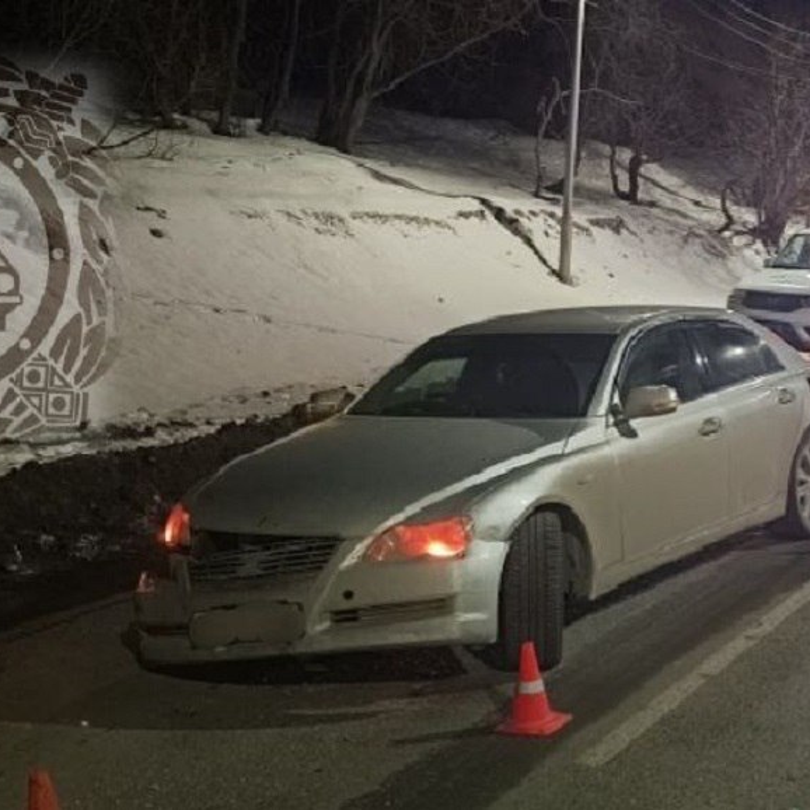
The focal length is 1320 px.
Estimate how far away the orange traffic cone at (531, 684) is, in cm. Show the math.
Edge pixels: (530, 641), (530, 736)
Real size ≈ 33.2 cm
Size in pixels = 736 − 641 = 95 px
Depth = focal length × real size / size in pixels = 1320 × 33.2 / 95 = 461.3 cm
